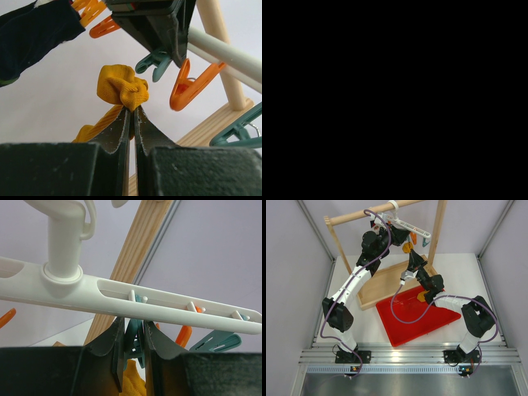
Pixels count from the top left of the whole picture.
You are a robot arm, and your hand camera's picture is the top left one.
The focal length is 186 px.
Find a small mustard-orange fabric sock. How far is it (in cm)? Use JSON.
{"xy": [121, 85], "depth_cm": 13.2}
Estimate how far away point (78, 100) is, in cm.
48.3
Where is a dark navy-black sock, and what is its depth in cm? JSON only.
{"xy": [29, 31], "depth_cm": 24.6}
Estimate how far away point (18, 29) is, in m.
0.243
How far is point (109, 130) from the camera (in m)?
0.092
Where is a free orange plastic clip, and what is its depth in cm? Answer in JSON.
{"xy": [194, 85], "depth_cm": 16.2}
